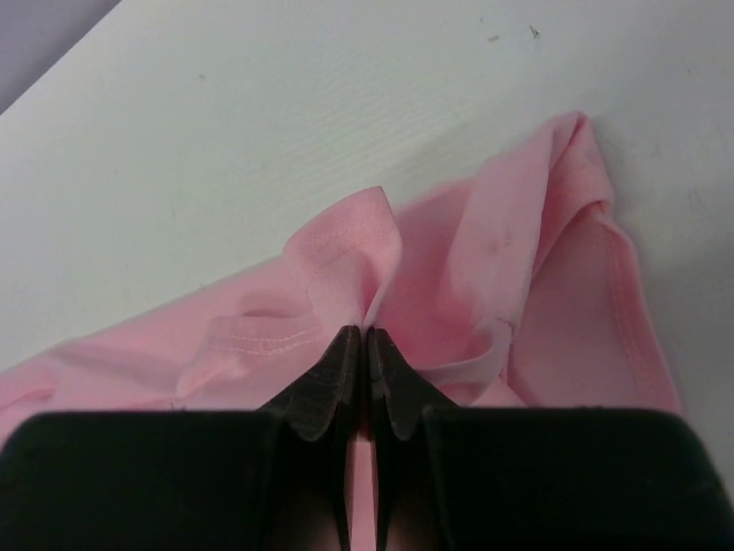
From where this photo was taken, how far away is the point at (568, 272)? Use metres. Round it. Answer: 0.19 metres.
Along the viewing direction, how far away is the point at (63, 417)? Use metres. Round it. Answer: 0.03 metres.
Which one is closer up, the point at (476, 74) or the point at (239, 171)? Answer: The point at (476, 74).
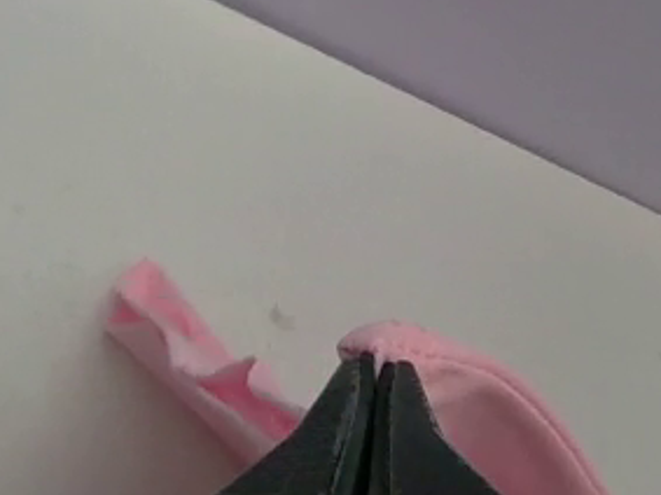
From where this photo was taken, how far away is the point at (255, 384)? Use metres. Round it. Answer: 0.53 metres.
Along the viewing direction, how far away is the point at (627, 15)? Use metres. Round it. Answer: 0.70 metres.
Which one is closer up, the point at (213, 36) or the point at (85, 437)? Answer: The point at (85, 437).
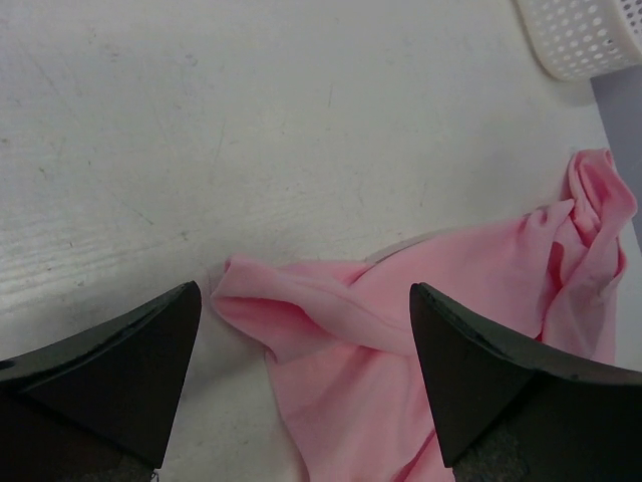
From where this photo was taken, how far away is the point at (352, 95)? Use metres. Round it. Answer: 0.27 metres.
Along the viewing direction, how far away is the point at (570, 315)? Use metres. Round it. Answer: 0.33 metres.
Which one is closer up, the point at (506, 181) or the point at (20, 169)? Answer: The point at (20, 169).
